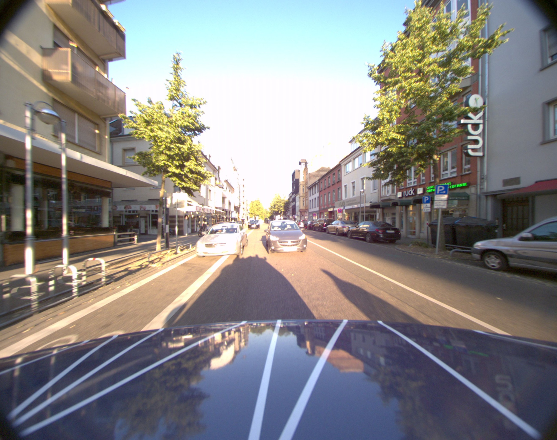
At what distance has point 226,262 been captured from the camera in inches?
311

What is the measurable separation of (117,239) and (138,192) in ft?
37.2

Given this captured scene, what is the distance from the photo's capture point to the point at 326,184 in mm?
35796

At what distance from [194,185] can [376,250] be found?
1022 cm

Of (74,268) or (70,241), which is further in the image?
(70,241)

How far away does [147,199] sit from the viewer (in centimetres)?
2035

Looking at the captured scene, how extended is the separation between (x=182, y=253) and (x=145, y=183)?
4.79m

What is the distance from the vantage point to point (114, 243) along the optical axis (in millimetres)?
10940

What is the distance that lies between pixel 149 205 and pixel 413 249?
23424 millimetres

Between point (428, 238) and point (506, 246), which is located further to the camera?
point (428, 238)

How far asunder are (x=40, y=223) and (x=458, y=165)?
79.9ft

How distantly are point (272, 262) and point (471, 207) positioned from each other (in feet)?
37.5

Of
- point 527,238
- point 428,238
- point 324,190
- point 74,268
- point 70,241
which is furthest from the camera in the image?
point 324,190

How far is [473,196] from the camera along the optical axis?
10551 mm

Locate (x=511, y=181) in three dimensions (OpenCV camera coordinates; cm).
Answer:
(1072, -190, 903)

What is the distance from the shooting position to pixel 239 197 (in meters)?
59.4

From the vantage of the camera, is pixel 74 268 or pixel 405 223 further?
pixel 405 223

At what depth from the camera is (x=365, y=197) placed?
730 inches

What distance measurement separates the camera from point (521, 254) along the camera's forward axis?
5.14 metres

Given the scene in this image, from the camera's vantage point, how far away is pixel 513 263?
5.26 metres

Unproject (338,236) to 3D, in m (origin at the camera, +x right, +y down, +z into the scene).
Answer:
(5.51, 1.36, 18.14)

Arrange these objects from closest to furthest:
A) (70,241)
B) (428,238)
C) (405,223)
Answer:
(70,241)
(428,238)
(405,223)

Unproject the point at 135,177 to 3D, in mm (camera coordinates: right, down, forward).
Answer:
(-7492, -2306, 10175)
